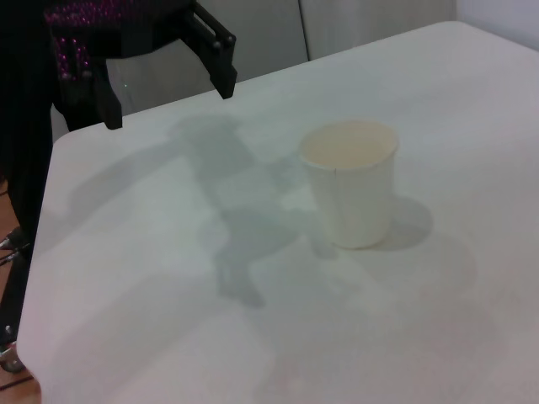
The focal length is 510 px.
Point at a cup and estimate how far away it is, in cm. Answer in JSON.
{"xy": [347, 156], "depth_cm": 39.6}
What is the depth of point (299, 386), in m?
0.308
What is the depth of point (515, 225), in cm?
38.8
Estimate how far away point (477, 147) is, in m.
0.485
